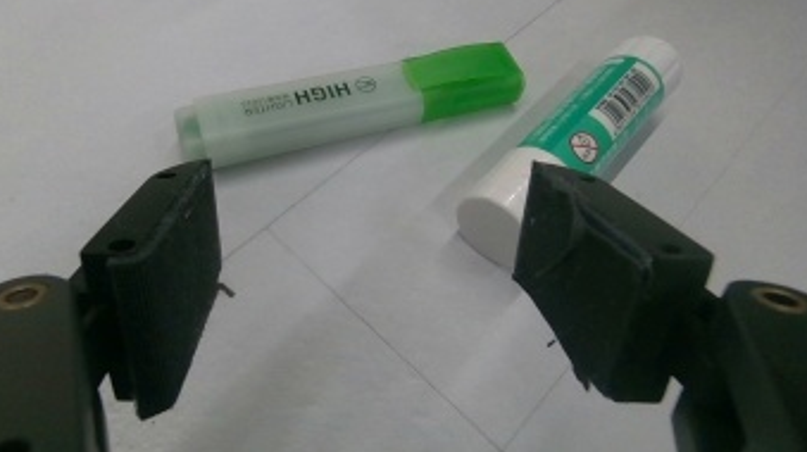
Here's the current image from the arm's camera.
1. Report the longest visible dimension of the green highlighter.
11.8 cm, roughly.
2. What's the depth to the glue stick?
Maybe 15.0 cm.
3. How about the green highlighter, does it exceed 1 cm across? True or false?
True.
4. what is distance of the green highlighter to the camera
It's about 17.2 cm away.
